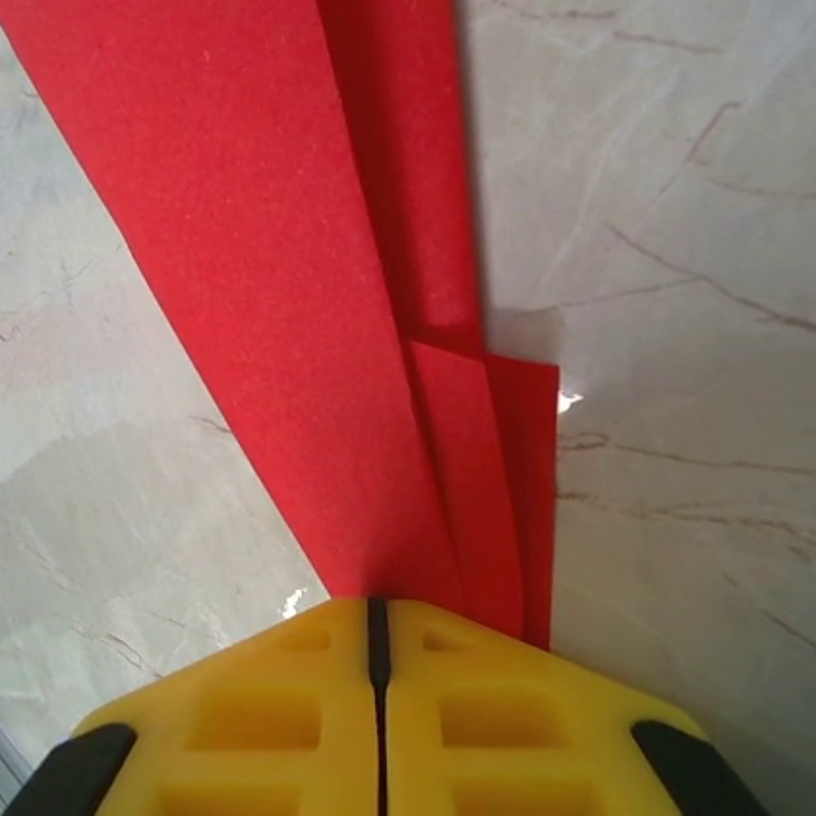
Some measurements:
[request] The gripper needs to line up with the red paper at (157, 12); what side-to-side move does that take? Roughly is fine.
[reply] left 3cm
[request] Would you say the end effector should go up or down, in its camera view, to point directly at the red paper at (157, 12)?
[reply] up
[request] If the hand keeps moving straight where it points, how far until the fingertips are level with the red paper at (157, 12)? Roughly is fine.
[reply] 3cm
